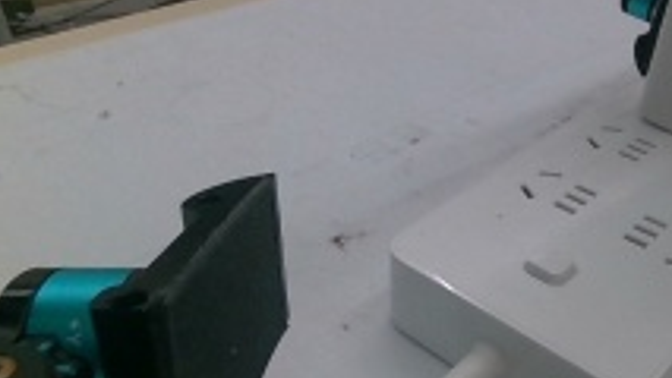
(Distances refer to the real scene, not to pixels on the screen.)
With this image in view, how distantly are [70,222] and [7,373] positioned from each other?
219 mm

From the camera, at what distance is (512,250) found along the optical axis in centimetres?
19.6

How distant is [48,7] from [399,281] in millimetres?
2418

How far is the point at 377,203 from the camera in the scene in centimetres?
27.4

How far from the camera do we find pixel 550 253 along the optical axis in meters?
0.190

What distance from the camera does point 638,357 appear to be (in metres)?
0.158

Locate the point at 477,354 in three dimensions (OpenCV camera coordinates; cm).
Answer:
(3.8, 4.5, 18.0)

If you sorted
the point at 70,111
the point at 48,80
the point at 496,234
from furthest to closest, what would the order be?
the point at 48,80 → the point at 70,111 → the point at 496,234

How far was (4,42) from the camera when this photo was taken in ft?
5.660

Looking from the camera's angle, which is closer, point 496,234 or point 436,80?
point 496,234

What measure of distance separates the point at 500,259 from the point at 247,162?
144 mm

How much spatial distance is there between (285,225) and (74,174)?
0.100 metres

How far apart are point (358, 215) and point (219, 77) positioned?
14.9 centimetres

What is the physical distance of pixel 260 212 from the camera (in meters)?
0.104

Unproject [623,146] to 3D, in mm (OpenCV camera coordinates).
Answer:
(106, -16, 240)

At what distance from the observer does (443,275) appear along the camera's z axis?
0.190 meters

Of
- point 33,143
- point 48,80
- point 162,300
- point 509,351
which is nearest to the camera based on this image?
point 162,300

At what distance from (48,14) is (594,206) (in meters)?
2.380

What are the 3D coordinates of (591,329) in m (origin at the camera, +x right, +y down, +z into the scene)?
(0.066, 0.036, 0.168)

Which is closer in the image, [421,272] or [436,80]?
[421,272]

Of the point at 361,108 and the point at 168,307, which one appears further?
the point at 361,108

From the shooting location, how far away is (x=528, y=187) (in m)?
0.222

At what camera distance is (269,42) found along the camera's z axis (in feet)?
1.361
